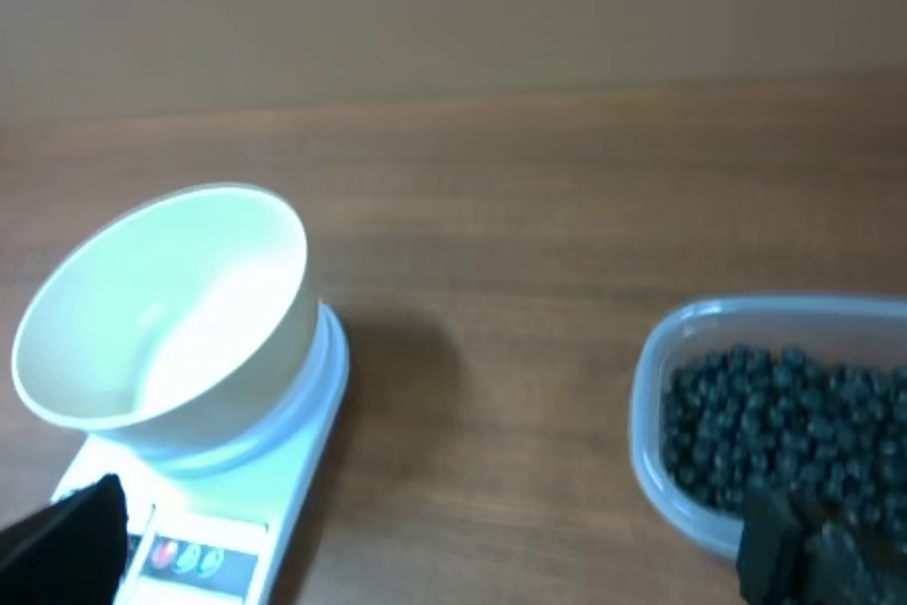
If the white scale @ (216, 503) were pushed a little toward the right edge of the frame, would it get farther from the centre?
no
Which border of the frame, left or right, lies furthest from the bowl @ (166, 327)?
right
